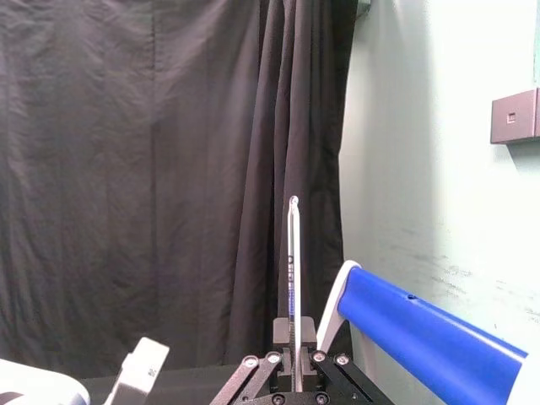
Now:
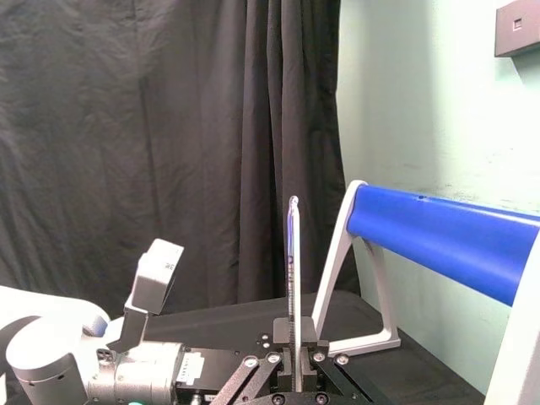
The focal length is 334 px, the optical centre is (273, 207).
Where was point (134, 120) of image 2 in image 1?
[142, 162]
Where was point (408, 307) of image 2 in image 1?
[401, 375]
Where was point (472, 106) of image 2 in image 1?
[469, 184]
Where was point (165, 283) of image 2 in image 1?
[146, 392]
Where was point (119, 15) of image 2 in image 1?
[139, 65]
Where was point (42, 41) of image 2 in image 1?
[65, 83]
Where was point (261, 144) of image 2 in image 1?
[262, 198]
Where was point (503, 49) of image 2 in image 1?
[498, 137]
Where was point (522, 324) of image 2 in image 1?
out of view
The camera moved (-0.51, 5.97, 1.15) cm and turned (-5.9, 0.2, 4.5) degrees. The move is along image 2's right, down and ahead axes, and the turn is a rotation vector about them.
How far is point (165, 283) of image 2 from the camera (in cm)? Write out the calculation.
Same point in image 1: (146, 392)
Lens distortion: small
With the camera's turn undone = (146, 392) rotated by (5.9, -0.2, -4.5) degrees = (164, 358)
Parallax in y = 358 - 283 = 75 px
Pixels from centre = 358 - 207 = 151 px
Depth = (focal length * move down - pixels from centre * move ahead) / parallax = (334 * 5.97 - 151 * 1.15) / 75 = (1993.98 - 173.65) / 75 = 1820.33 / 75 = 24.3 cm
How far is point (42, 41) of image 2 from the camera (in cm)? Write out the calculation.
Same point in image 1: (65, 83)
Lens distortion: small
With the camera's turn undone = (65, 83) rotated by (5.9, -0.2, -4.5) degrees = (44, 60)
Parallax in y = 60 - 41 = 19 px
Pixels from centre = 60 - 207 = -147 px
Depth = (focal length * move down - pixels from centre * move ahead) / parallax = (334 * 5.97 - (-147) * 1.15) / 19 = (1993.98 - (-169.05)) / 19 = 2163.03 / 19 = 113.8 cm
